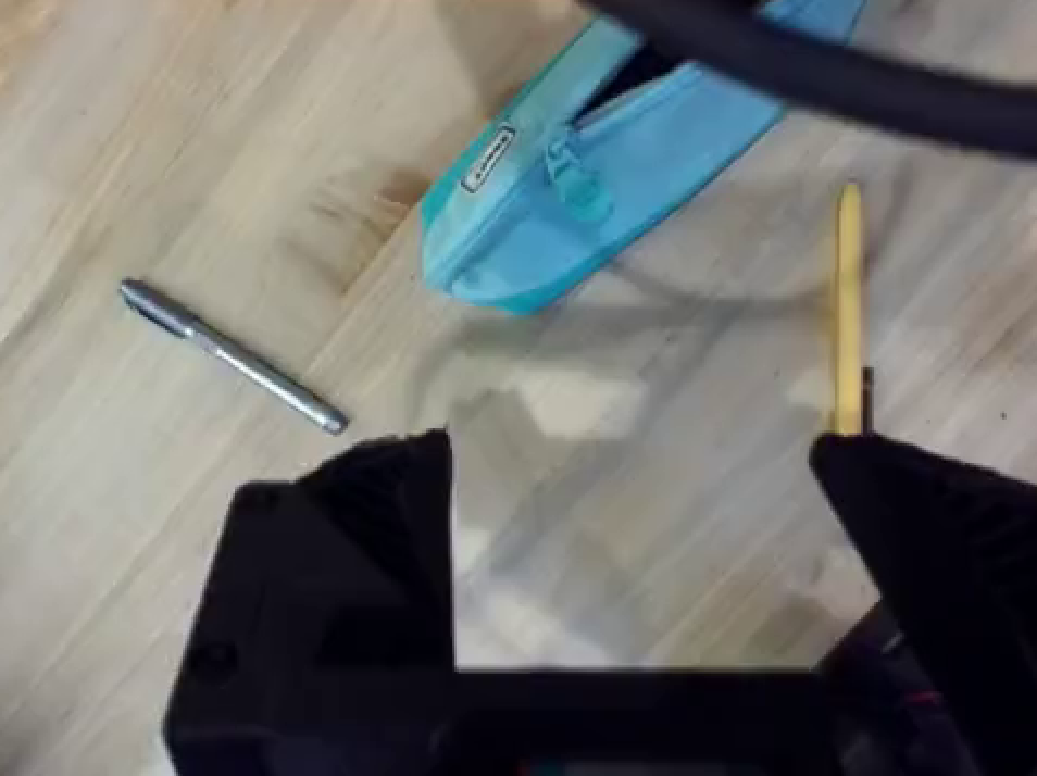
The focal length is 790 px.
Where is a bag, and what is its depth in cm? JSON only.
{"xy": [611, 155], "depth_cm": 30.5}
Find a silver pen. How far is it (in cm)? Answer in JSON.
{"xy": [235, 357], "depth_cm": 41.3}
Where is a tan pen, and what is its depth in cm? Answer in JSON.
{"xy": [846, 298], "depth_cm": 35.7}
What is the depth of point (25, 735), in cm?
44.4
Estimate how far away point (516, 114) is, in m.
0.35
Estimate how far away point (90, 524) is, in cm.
43.3
